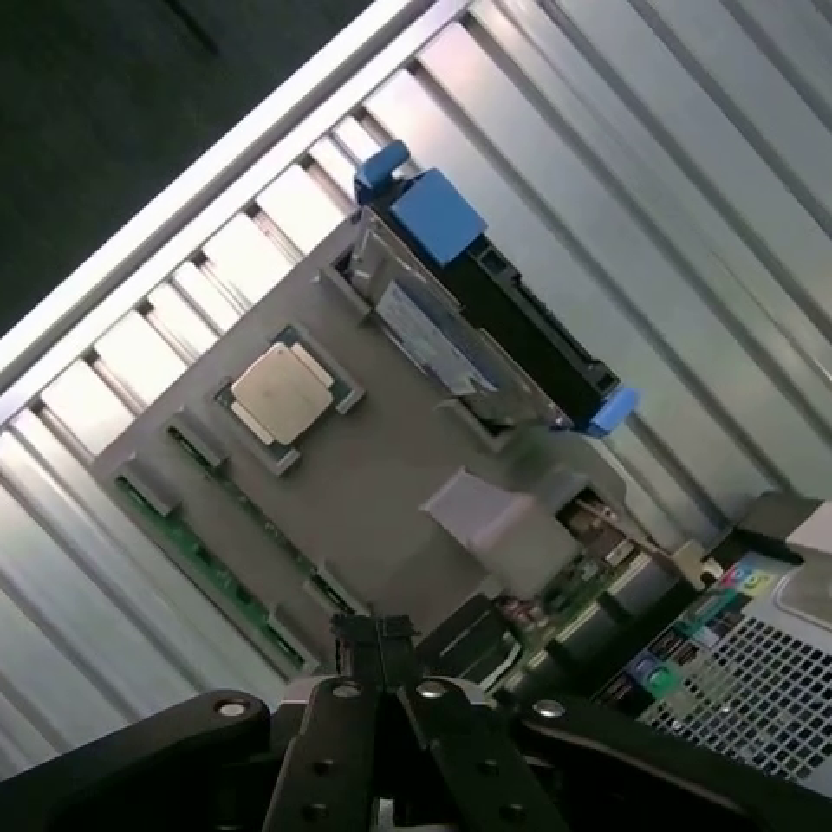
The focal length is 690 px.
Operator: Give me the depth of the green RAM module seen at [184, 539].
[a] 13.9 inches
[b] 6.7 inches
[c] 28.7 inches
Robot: a
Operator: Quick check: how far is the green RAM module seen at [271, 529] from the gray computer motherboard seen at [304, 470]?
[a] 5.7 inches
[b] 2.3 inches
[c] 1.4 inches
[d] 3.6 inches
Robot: c
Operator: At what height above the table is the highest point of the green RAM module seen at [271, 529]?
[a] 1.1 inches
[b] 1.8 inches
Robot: a
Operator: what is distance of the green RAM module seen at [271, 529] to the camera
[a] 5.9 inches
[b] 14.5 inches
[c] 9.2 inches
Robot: b
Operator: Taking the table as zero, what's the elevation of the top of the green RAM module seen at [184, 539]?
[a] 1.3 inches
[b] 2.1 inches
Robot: a
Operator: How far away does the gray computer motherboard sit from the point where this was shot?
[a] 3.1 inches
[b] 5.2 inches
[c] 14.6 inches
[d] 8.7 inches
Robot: c
